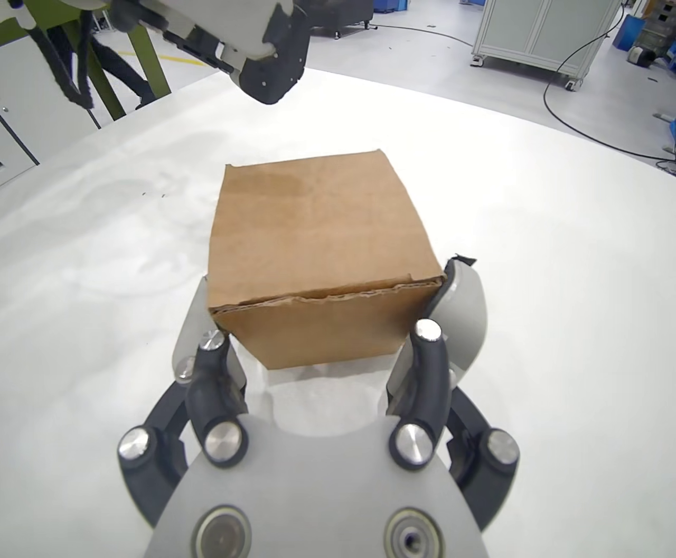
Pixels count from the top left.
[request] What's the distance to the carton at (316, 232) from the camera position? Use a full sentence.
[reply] The depth of the carton at (316, 232) is 0.095 m.
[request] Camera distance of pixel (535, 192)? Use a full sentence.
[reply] In this image, the depth of pixel (535, 192) is roughly 0.225 m.
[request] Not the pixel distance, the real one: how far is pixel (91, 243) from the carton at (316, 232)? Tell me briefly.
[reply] Straight-line distance, pixel (91, 243) to the carton at (316, 232): 0.239 m.
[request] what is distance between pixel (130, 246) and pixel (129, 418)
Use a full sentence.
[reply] The distance of pixel (130, 246) from pixel (129, 418) is about 0.139 m.
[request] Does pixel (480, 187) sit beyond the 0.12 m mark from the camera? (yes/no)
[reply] yes
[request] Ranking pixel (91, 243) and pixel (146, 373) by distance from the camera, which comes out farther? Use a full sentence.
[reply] Of the two, pixel (91, 243) and pixel (146, 373), the farther is pixel (91, 243).
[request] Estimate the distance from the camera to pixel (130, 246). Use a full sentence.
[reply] Looking through the camera, pixel (130, 246) is about 0.216 m away.
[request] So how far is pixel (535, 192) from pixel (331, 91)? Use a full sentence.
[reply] Pixel (535, 192) and pixel (331, 91) are 0.298 m apart.
